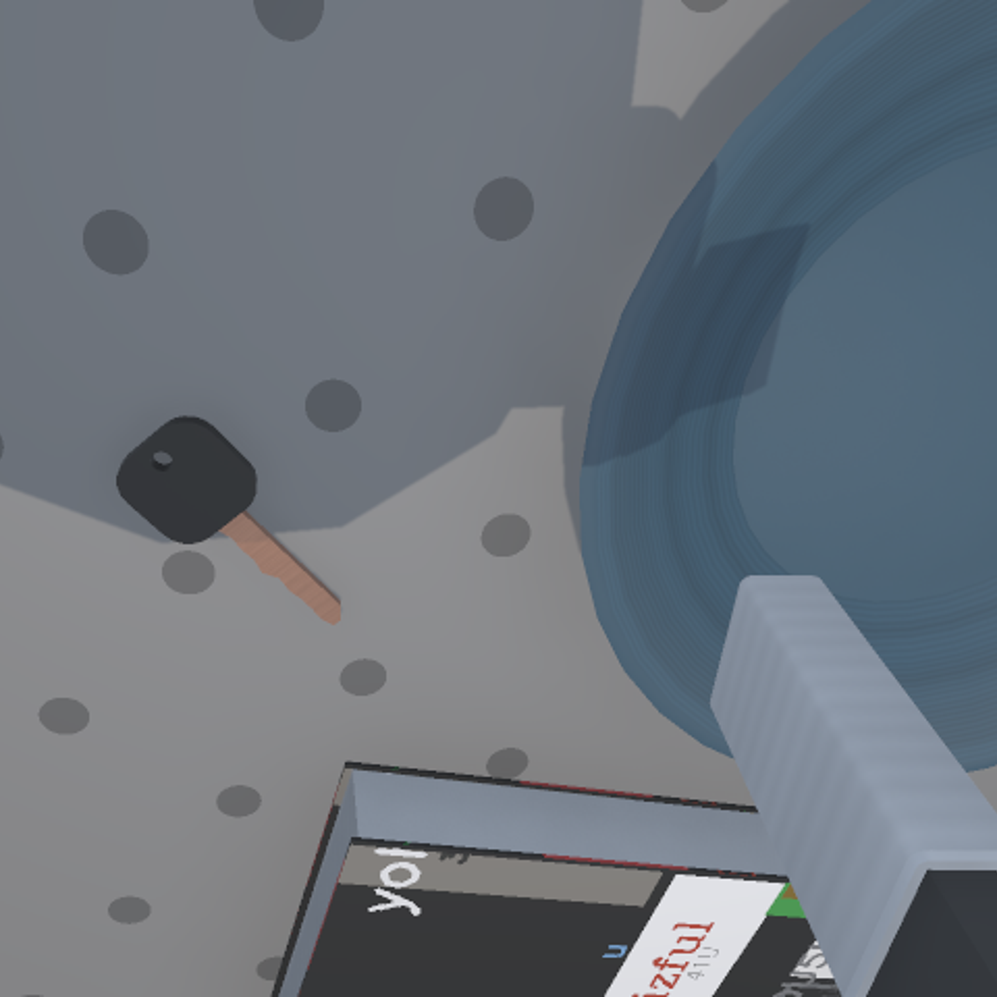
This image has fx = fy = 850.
Does reaching the plate at (968, 366) mean moving the hand left or right?
The plate at (968, 366) is positioned to the gripper's right.
What lateral correction lines the TCP up with the key at (210, 501)?
The sideways correction needed to align the end effector with the key at (210, 501) is 0.026m to the left.
For the fingertips to meet point (873, 65), what sideways, vertical and forward/back shift is required?
Relative to the gripper's fingertips, point (873, 65) is positioned 0.082m to the right, 0.055m up and 0.067m forward.
